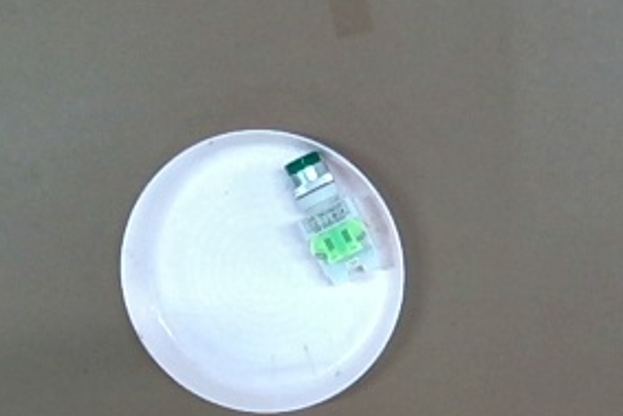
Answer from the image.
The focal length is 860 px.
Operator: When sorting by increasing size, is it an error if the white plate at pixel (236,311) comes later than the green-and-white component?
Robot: No.
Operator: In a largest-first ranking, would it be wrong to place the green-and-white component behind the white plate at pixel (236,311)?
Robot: No.
